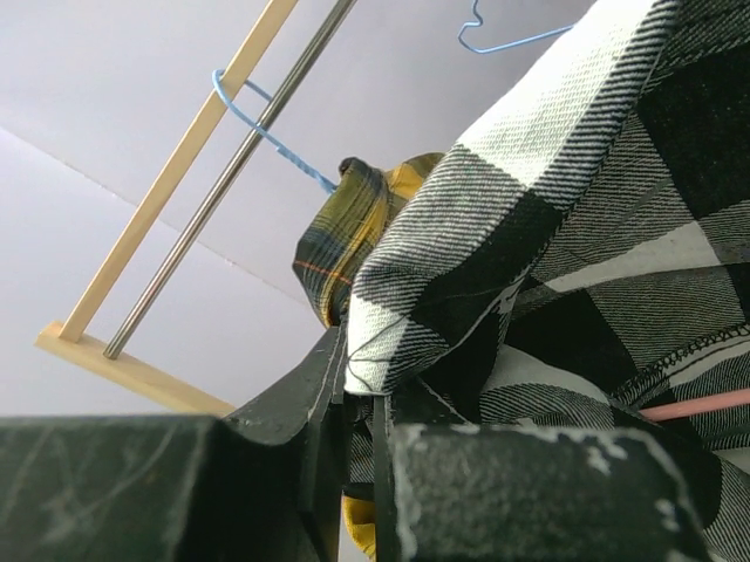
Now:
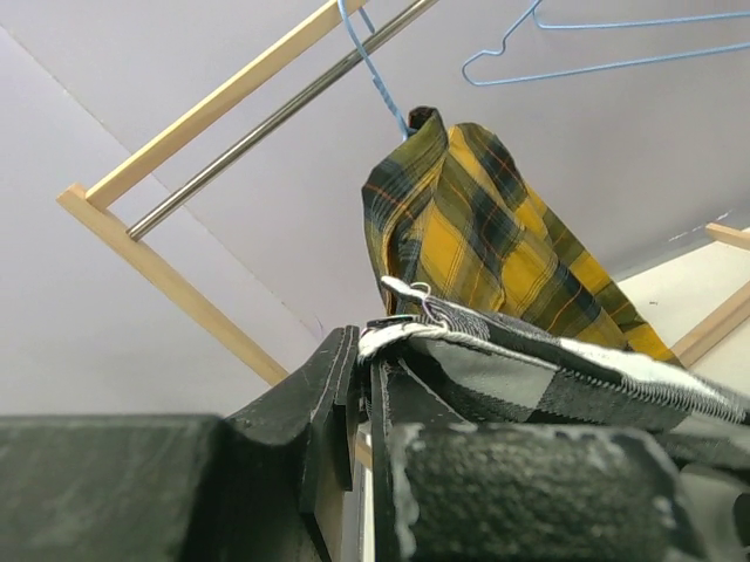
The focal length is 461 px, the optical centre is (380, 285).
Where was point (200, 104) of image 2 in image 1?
[129, 223]
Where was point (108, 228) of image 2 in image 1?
[84, 356]
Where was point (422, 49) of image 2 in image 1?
[402, 53]
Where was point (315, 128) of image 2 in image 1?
[324, 163]
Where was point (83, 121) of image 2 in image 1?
[129, 217]
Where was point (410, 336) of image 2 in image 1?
moved
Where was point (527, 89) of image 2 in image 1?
[533, 54]
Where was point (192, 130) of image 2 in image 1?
[129, 248]
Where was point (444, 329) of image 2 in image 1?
moved
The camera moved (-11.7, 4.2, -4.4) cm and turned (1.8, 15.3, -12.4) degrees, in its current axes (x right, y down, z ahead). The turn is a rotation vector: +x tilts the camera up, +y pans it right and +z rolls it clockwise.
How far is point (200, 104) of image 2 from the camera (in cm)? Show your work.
Match in image 1: (129, 223)
Lens distortion: small
With the camera's turn undone = (129, 223) rotated by (-1.8, -15.3, 12.4) degrees = (-36, 148)
Shift in x = -36 - 200 = -236 px
Pixels from centre = -36 - 380 = -416 px
Depth = (focal length * move right - pixels from centre * move ahead) / shift = (461 * (-11.7) - (-416) * (-4.4)) / (-236) = (-5393.7 - 1830.4) / (-236) = -7224.1 / (-236) = 30.6 cm
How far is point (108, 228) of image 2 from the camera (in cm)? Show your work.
Match in image 1: (84, 356)
Lens distortion: small
With the camera's turn undone = (84, 356) rotated by (-1.8, -15.3, 12.4) degrees = (-147, 293)
Shift in x = -147 - 108 = -255 px
Pixels from centre = -147 - 380 = -527 px
Depth = (focal length * move right - pixels from centre * move ahead) / shift = (461 * (-11.7) - (-527) * (-4.4)) / (-255) = (-5393.7 - 2318.8) / (-255) = -7712.5 / (-255) = 30.2 cm
